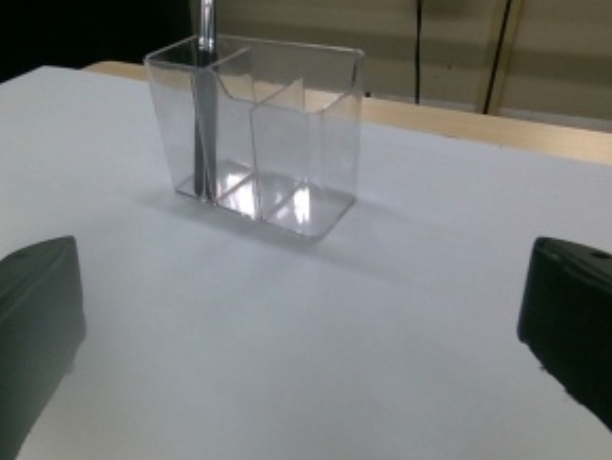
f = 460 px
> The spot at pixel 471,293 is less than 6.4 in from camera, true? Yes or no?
no
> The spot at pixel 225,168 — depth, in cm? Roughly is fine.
It's roughly 29 cm from the lens.
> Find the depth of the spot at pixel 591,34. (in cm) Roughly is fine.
Around 124 cm.
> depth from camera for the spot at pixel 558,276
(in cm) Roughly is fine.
The spot at pixel 558,276 sits about 9 cm away.
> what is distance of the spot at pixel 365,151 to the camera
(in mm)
It's roughly 376 mm from the lens.
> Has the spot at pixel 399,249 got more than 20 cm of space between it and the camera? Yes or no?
yes
